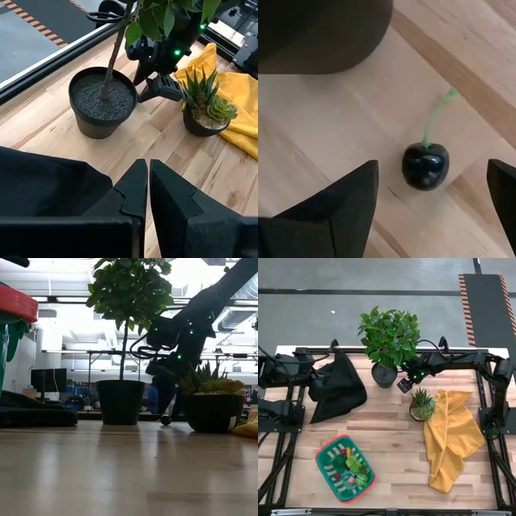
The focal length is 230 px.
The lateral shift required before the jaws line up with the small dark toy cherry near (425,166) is 0.005 metres left.
